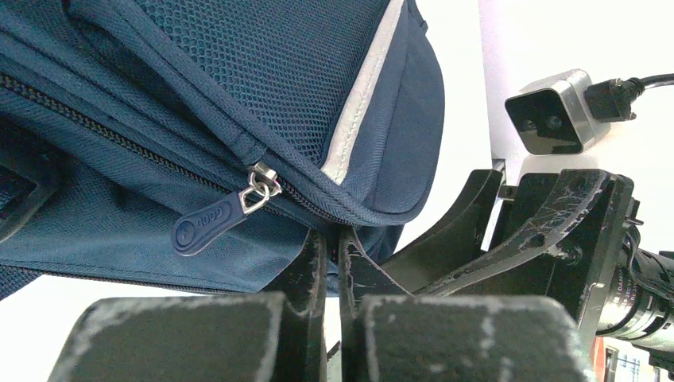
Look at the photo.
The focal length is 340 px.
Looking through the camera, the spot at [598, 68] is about 52.2 centimeters away.
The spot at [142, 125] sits 10.0 centimeters from the camera.
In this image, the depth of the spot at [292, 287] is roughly 8.1 centimeters.
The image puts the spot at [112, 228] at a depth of 12.5 centimeters.
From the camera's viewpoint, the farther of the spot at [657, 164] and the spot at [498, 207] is the spot at [657, 164].
